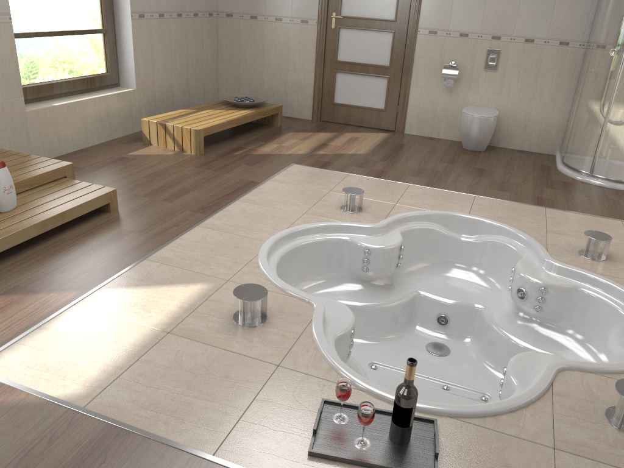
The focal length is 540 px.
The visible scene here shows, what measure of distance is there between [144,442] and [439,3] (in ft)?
16.1

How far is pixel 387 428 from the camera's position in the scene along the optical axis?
71.1 inches

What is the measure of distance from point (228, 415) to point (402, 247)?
1820mm

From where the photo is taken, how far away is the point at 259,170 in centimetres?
433

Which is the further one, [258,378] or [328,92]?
[328,92]

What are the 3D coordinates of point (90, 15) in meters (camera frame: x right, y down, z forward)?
(-1.89, -1.87, 4.62)

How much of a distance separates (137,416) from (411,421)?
2.96 feet

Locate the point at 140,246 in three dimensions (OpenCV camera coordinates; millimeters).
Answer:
(-939, 68, 2958)

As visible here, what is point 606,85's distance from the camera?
4334 mm

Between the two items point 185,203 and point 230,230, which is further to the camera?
point 185,203

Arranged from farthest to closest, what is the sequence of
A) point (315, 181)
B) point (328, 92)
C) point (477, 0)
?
point (328, 92), point (477, 0), point (315, 181)

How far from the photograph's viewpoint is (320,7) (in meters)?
5.65

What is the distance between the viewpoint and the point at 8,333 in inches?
85.4

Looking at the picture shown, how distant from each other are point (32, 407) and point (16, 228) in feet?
4.10

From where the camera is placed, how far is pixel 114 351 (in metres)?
2.10

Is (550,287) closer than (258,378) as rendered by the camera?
No

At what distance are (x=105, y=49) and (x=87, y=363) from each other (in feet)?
12.1

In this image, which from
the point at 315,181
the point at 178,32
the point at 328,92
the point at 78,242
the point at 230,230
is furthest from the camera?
the point at 328,92

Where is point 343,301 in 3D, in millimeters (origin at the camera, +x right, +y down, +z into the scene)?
(197, 418, 3323)

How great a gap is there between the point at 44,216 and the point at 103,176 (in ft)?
3.68

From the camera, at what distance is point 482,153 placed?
5258 millimetres

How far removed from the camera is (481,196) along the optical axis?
4.06m

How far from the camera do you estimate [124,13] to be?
15.8ft
